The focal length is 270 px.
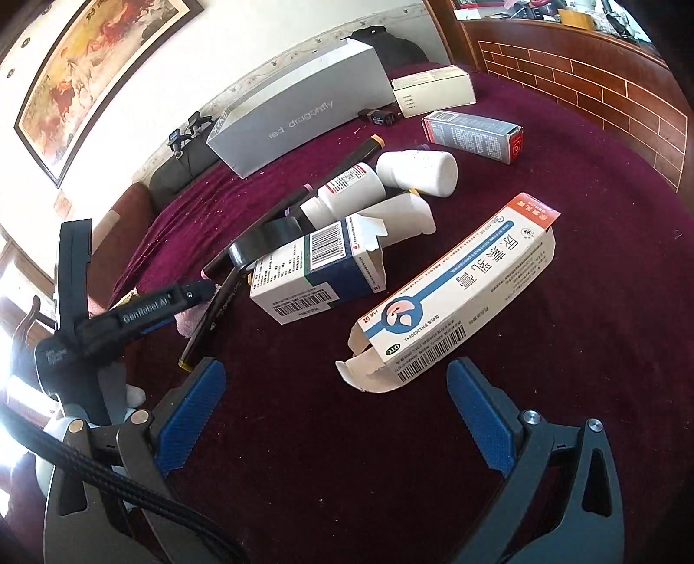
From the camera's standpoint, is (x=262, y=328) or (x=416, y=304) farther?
(x=262, y=328)

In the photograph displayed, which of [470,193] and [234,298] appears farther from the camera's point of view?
[234,298]

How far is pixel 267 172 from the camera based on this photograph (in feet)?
1.23

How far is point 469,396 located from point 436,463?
0.04 metres

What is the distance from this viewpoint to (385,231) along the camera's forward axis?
0.15m

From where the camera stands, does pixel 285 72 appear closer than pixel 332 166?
No

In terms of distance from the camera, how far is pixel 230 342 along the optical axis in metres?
0.19

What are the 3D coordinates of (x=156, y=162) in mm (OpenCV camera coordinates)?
(-1243, -862, 1423)

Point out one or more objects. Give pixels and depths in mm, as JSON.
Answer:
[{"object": "long carton", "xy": [456, 303], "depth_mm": 111}]

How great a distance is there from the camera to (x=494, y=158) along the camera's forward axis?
0.564ft

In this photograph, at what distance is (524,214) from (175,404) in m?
0.18

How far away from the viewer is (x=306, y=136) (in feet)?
1.19

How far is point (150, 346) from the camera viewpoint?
0.26 m

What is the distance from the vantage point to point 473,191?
166 mm

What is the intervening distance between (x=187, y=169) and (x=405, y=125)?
149.3 centimetres

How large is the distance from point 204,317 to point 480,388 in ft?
0.67

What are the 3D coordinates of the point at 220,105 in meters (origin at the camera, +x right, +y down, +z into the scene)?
(-0.694, -1.109, 1.263)

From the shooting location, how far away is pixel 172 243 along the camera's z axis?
0.43 m
